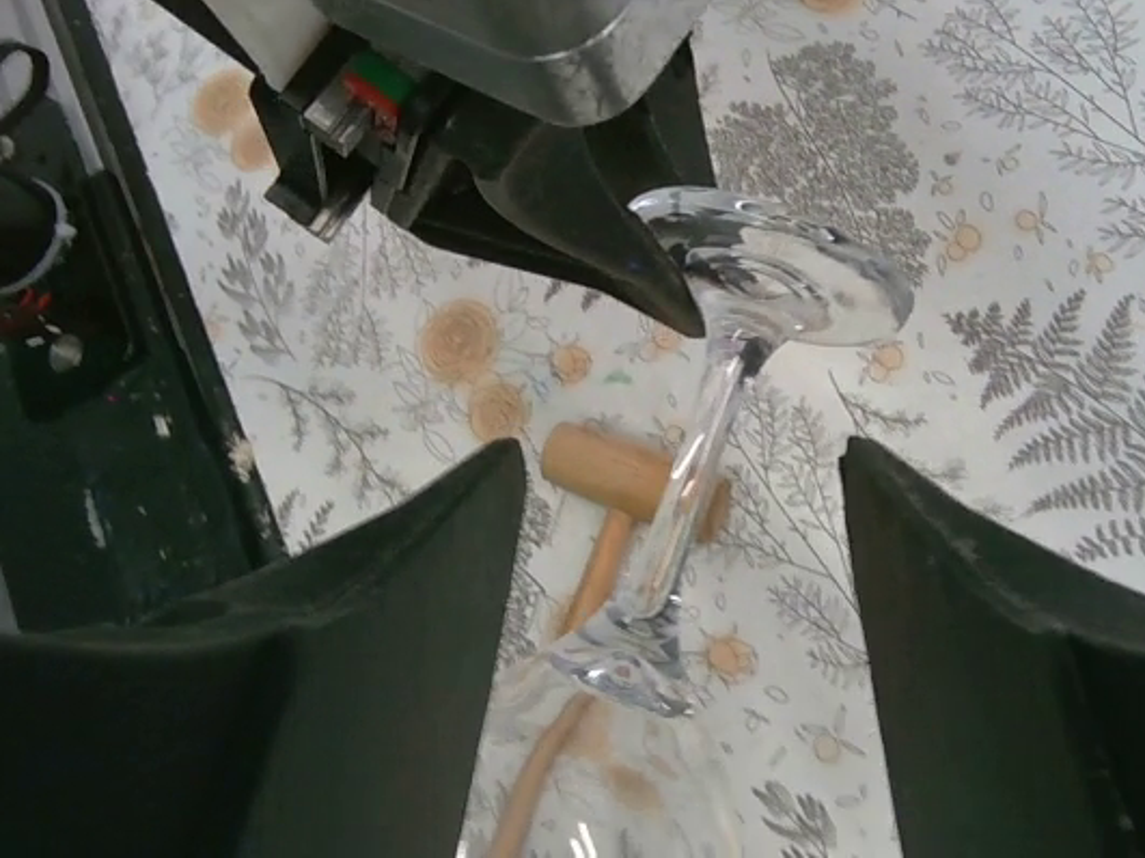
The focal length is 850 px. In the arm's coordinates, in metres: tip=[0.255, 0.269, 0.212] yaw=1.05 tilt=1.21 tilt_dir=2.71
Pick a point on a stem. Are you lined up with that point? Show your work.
Stem: pixel (736, 352)
Going straight down, the gripper lands at: (798, 558)
Error right in the image ≈ 0.002 m
Error up in the image ≈ 0.035 m
Image right, in the arm's axes = (cos(yaw), sin(yaw)) = (cos(1.05), sin(1.05)) = (0.498, 0.867)
Image up, in the arm's axes = (-sin(yaw), cos(yaw)) = (-0.867, 0.498)
Move = error right * image right + error up * image up = 0.002 * (0.498, 0.867) + 0.035 * (-0.867, 0.498) = (-0.029, 0.019) m
Target = tip + move = (0.255, 0.269) + (-0.029, 0.019) = (0.226, 0.288) m
Length of the move = sqrt((-0.029)^2 + 0.019^2) = 0.035 m
Lined up (within 0.02 m)? 0.035 >= 0.02, so no
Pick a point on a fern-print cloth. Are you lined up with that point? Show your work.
Fern-print cloth: pixel (1070, 72)
Going straight down, the gripper lands at: (798, 558)
Error right in the image ≈ 0.124 m
Error up in the image ≈ 0.199 m
Image right, in the arm's axes = (cos(yaw), sin(yaw)) = (cos(1.05), sin(1.05)) = (0.498, 0.867)
Image up, in the arm's axes = (-sin(yaw), cos(yaw)) = (-0.867, 0.498)
Move = error right * image right + error up * image up = 0.124 * (0.498, 0.867) + 0.199 * (-0.867, 0.498) = (-0.111, 0.207) m
Target = tip + move = (0.255, 0.269) + (-0.111, 0.207) = (0.144, 0.476) m
Length of the move = sqrt((-0.111)^2 + 0.207^2) = 0.235 m
Lined up (within 0.02 m)? 0.235 >= 0.02, so no
